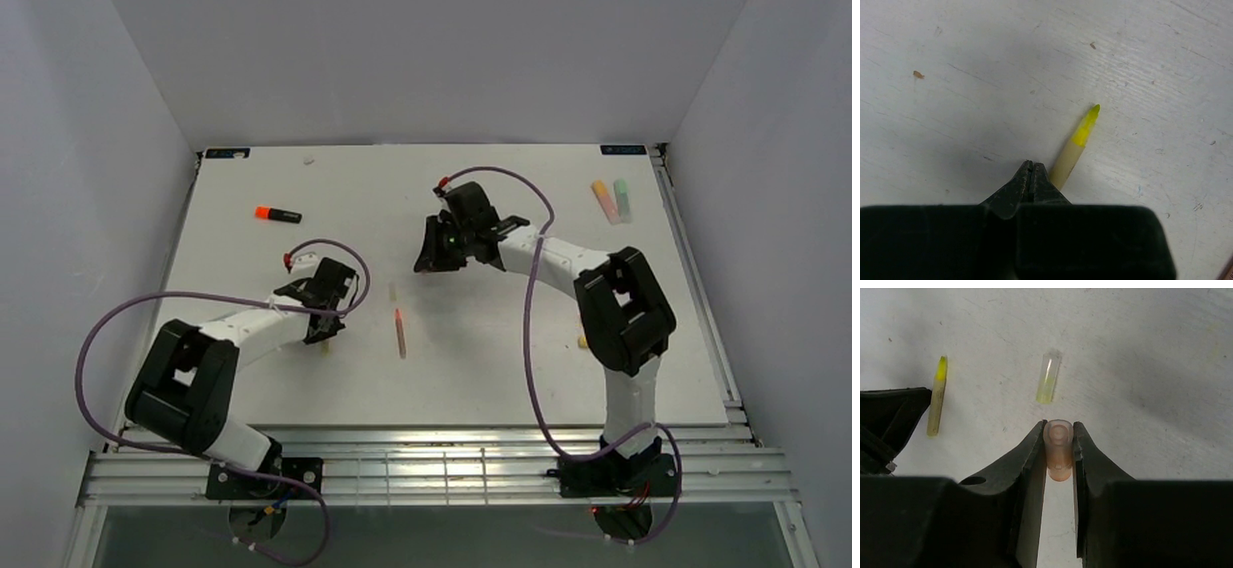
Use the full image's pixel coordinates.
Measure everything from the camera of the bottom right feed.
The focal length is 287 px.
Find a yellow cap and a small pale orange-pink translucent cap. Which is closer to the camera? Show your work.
Yellow cap: at (941, 369), depth ≈ 29.9 cm
Small pale orange-pink translucent cap: at (1059, 456), depth ≈ 12.9 cm
Comparison: 12.9 < 29.9
Closer: small pale orange-pink translucent cap
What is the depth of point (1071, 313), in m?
0.21
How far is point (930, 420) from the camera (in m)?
0.33
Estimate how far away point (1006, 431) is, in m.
0.27
